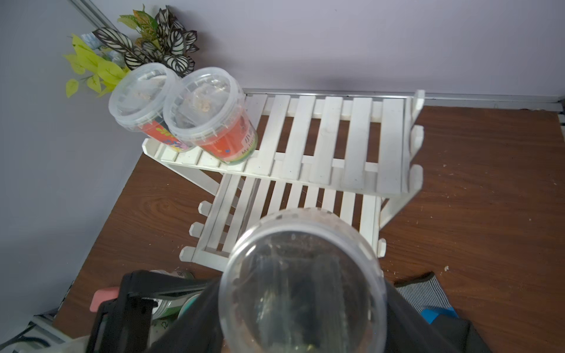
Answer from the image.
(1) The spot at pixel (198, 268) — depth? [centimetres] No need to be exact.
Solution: 48
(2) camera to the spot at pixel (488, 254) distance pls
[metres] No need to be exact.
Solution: 0.37
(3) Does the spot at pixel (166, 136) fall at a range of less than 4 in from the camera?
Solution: no
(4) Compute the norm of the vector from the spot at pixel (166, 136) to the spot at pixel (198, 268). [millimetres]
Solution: 374
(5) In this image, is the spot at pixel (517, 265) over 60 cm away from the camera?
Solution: no
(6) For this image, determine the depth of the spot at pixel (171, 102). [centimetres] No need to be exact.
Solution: 18
